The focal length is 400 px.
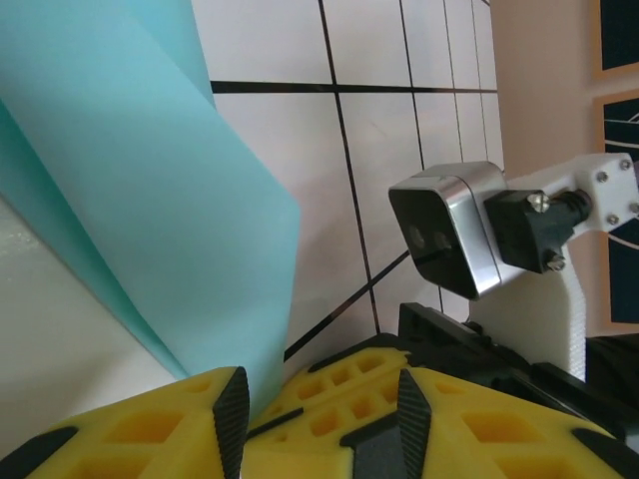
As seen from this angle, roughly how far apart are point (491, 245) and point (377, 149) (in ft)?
0.379

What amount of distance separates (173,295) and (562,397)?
120mm

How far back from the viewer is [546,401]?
0.393 ft

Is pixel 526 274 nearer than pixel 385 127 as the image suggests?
Yes

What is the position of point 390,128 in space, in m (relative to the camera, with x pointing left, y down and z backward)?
(-0.044, -0.069, -0.238)

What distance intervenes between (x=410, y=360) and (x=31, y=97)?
0.430 ft

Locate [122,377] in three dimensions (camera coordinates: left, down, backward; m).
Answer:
(0.051, 0.035, -0.102)

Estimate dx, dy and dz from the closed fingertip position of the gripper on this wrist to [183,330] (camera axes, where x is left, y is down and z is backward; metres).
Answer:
(0.040, -0.009, -0.019)

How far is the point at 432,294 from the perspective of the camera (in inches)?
11.30

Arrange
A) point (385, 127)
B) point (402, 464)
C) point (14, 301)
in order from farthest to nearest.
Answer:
point (385, 127) → point (402, 464) → point (14, 301)

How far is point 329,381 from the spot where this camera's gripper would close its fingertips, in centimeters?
5.3

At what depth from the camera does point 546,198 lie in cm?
10.9

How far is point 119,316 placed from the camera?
10.1cm

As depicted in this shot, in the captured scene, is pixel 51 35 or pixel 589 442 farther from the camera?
pixel 51 35

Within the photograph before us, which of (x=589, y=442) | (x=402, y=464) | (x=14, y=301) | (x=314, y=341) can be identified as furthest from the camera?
(x=314, y=341)

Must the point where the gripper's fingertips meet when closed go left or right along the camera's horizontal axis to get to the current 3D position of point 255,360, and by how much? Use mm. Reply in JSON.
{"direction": "left", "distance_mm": 22}

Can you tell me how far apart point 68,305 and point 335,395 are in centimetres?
8.5

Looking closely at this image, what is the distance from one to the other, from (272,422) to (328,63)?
6.09 inches

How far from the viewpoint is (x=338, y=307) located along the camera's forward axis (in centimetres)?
18.6

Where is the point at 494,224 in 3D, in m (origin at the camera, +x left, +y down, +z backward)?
(-0.054, -0.005, -0.119)

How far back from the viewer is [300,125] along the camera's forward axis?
6.51 inches

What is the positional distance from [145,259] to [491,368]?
108mm

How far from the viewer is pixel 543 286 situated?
0.128 metres

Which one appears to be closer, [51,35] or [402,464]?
[51,35]

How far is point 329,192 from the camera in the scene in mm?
182

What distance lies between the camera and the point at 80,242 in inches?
3.69

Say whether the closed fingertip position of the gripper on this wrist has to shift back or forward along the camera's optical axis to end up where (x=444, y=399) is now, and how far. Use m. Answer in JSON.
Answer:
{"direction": "back", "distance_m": 0.020}
